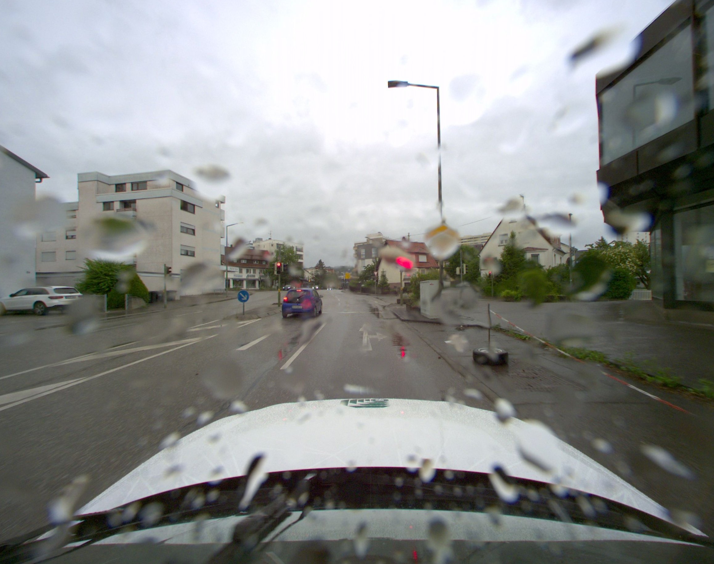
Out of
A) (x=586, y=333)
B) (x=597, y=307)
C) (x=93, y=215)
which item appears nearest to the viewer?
(x=586, y=333)

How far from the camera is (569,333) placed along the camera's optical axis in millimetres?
7260

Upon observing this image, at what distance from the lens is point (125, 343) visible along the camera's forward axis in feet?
27.0

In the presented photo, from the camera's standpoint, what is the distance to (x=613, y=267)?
2731 centimetres

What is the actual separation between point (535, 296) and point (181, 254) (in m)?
37.8

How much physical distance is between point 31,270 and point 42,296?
467 cm

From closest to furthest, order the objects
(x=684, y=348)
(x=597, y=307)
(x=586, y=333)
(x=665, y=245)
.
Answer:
(x=684, y=348) → (x=586, y=333) → (x=665, y=245) → (x=597, y=307)

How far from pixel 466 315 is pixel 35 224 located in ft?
89.6

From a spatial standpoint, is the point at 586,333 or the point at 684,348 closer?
the point at 684,348

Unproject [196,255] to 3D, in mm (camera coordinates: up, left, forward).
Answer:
(3382, 20899, 39377)

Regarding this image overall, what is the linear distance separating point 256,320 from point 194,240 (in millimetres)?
31605

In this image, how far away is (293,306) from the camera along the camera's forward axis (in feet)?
47.2

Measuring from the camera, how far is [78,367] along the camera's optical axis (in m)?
5.77

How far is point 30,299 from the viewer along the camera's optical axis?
55.8 ft

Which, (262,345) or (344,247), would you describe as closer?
(262,345)

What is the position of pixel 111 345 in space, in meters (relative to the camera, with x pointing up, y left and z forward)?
(-1.67, 6.45, 7.91)

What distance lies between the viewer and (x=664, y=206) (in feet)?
26.4

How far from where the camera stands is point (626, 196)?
26.7 feet

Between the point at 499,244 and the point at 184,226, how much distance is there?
1557 inches

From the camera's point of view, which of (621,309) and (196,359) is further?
(621,309)

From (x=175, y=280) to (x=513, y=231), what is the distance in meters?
35.9

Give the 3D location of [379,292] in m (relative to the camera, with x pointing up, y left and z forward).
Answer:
(-1.62, -3.65, 46.65)

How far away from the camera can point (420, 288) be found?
1376cm
